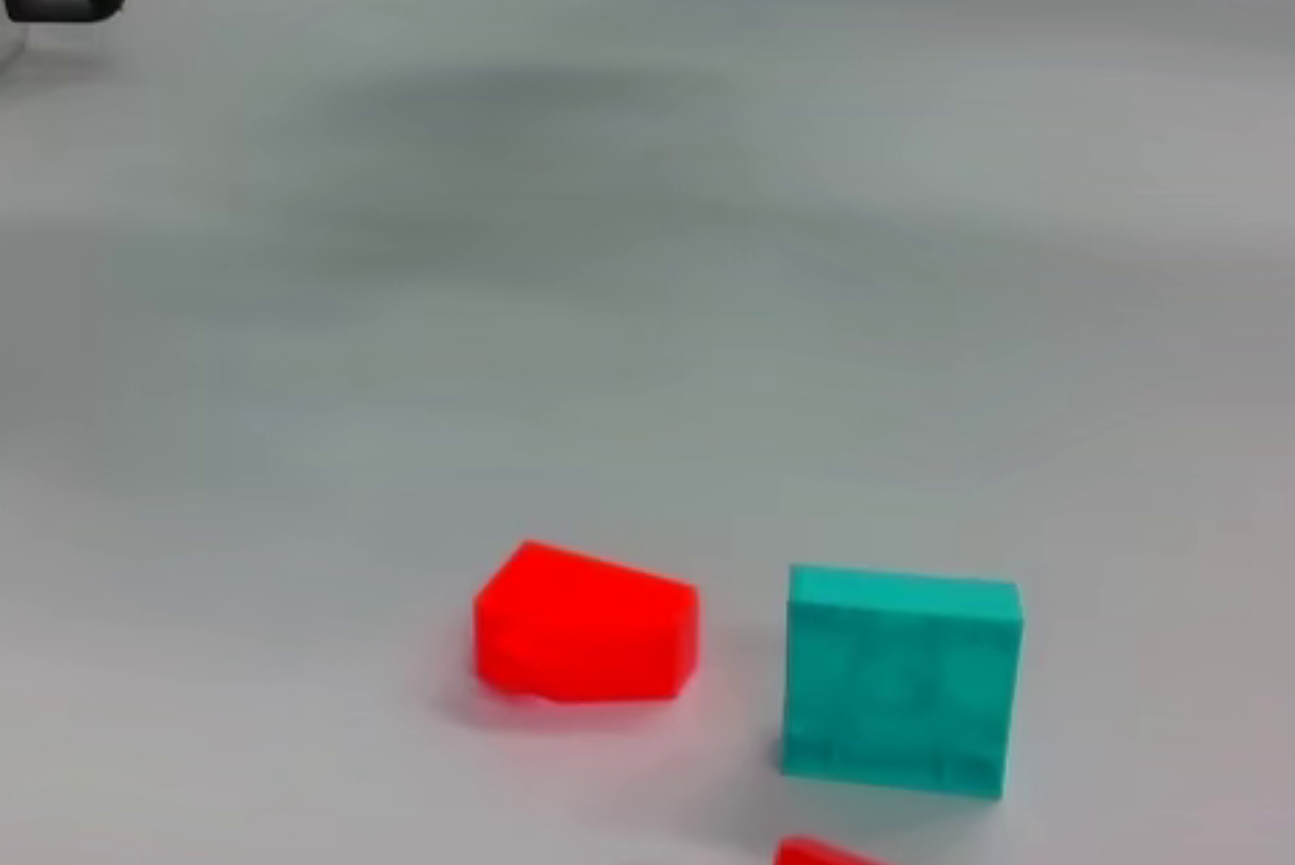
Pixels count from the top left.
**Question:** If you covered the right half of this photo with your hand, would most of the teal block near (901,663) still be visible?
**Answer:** No

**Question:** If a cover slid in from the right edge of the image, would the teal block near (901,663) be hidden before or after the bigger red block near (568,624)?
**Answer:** Before

